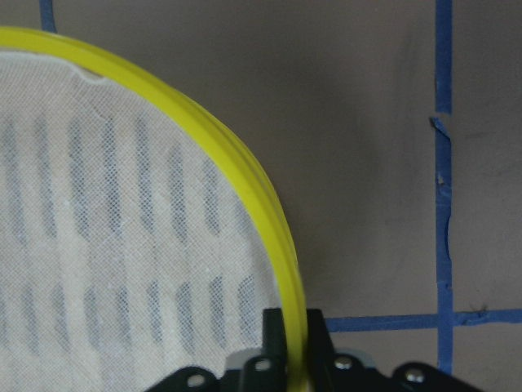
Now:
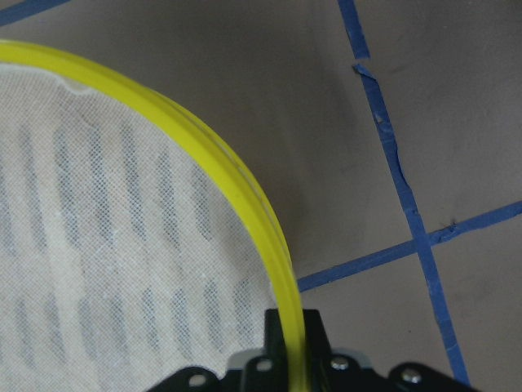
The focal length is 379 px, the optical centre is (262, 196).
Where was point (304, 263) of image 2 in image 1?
[318, 304]
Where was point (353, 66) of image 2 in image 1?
[431, 118]
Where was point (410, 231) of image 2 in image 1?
[437, 305]
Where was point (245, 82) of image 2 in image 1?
[314, 101]
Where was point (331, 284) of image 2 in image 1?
[339, 334]
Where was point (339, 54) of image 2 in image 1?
[420, 101]
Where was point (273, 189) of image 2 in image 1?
[309, 219]
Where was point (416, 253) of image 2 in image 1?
[436, 329]
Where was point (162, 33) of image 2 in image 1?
[245, 26]
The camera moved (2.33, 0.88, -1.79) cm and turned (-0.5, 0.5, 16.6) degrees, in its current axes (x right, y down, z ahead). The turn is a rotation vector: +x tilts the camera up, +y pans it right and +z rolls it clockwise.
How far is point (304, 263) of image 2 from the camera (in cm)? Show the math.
In image 1: (318, 304)
Lens distortion: small
Corrected for the turn = (318, 304) rotated by (0.5, -0.5, -16.6) degrees = (342, 280)
Disparity in x = 342 - 304 = 38 px
Pixels from centre = 342 - 262 = 80 px
Depth = (focal length * move right - pixels from centre * move ahead) / disparity = (379 * 2.33 - 80 * (-1.79)) / 38 = (883.07 - (-143.2)) / 38 = 1026.27 / 38 = 27.0 cm
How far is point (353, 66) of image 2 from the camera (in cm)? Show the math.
In image 1: (431, 118)
Lens distortion: small
Corrected for the turn = (431, 118) rotated by (0.5, -0.5, -16.6) degrees = (398, 70)
Disparity in x = 398 - 353 = 45 px
Pixels from centre = 398 - 262 = 136 px
Depth = (focal length * move right - pixels from centre * move ahead) / disparity = (379 * 2.33 - 136 * (-1.79)) / 45 = (883.07 - (-243.44)) / 45 = 1126.51 / 45 = 25.0 cm
